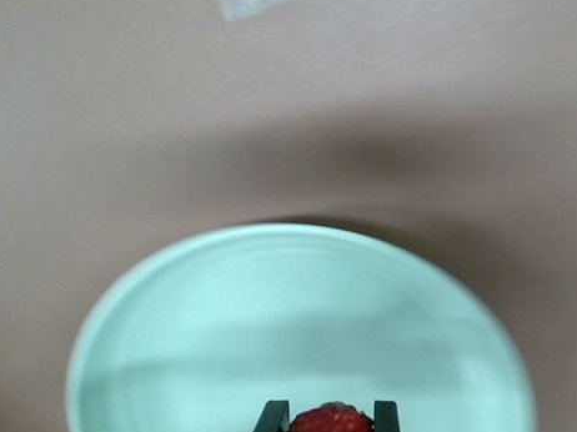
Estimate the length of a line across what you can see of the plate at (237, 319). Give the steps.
Physical size ≈ 18.3 cm
Edges: (72, 354), (517, 351)
Apparent size = √((517 - 72)² + (354 - 351)²) = 445 px
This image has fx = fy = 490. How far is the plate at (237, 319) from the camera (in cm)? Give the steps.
Depth = focal length · physical size / apparent size = 490 · 18.3 / 445 = 20.2 cm
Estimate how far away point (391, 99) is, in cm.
18.7
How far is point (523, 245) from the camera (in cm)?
20.4
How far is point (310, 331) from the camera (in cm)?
21.4
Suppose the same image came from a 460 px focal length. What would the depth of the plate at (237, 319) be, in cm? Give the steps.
Depth = focal length · physical size / apparent size = 460 · 18.3 / 445 = 18.9 cm
